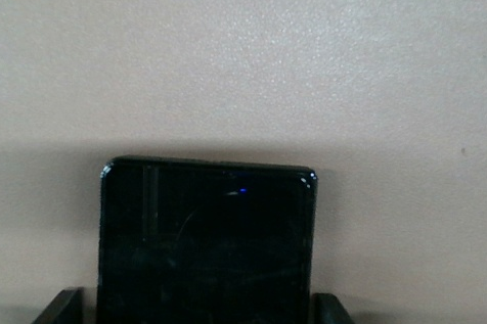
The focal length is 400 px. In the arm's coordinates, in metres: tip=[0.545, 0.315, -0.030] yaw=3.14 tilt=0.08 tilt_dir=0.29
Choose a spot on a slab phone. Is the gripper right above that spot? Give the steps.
Slab phone: at (206, 274)
Where the gripper would land: (199, 300)
Offset right in the picture ≈ 0.007 m
Offset up in the picture ≈ 0.026 m
Picture right, in the arm's axes = (cos(yaw), sin(yaw)) = (cos(3.14), sin(3.14)) = (-1.000, 0.002)
Picture up, in the arm's axes = (-sin(yaw), cos(yaw)) = (-0.002, -1.000)
Move = offset right · picture right + offset up · picture up = 0.007 · (-1.000, 0.002) + 0.026 · (-0.002, -1.000) = (-0.007, -0.026) m
New position = tip + move = (0.545, 0.315) + (-0.007, -0.026) = (0.538, 0.289) m
Length of the move = √((-0.007)² + (-0.026)²) = 0.027 m
Lined up (within 0.02 m)? 0.027 ≥ 0.02, so no
